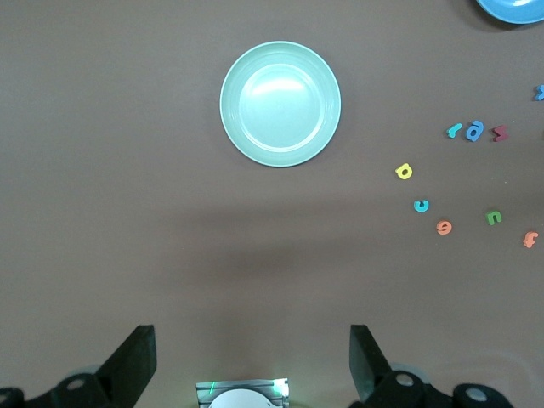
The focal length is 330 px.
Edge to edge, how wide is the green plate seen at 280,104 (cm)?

approximately 19.6 cm

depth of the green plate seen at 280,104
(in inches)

approximately 21.8 in

